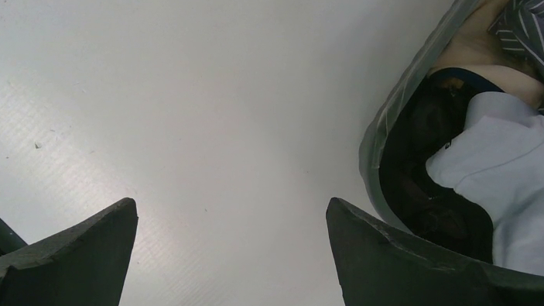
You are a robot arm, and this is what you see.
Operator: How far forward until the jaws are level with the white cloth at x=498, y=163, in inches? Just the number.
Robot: 1.9
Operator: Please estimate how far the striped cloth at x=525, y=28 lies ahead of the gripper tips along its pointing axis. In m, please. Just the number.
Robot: 0.137
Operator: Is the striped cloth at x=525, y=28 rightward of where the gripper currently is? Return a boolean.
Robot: true
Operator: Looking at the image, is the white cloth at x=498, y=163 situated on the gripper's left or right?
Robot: right
